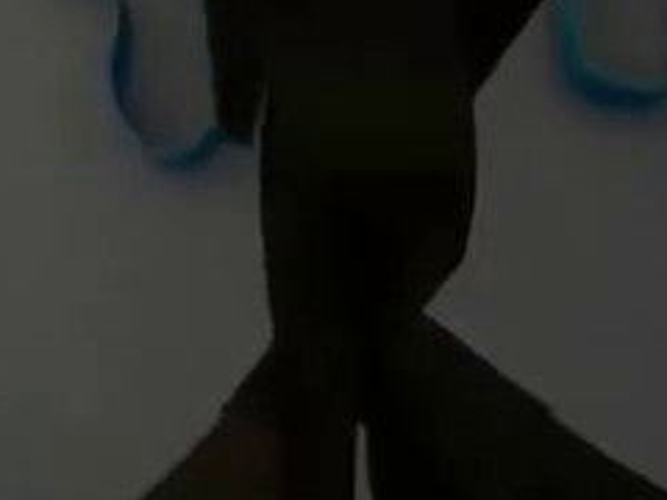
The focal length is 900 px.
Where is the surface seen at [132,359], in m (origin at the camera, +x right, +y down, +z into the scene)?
(-0.056, 0.030, 0.249)

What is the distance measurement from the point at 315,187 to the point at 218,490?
0.113 ft

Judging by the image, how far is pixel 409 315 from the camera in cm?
10.0

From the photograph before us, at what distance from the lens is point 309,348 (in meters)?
0.091

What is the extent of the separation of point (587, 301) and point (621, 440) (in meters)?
0.036

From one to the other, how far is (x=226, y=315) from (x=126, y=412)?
0.038 metres

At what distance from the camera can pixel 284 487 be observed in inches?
2.50

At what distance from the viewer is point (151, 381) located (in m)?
0.248

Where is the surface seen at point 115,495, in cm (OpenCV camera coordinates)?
(-5.9, 6.6, 24.3)

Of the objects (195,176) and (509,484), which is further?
(195,176)

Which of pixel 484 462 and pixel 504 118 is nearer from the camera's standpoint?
pixel 484 462

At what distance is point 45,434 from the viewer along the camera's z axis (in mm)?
246

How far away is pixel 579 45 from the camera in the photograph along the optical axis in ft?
0.837

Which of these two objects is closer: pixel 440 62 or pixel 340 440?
pixel 340 440

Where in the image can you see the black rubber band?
(359, 137)

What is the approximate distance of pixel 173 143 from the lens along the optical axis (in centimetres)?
25.9

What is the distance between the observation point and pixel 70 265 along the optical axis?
255mm
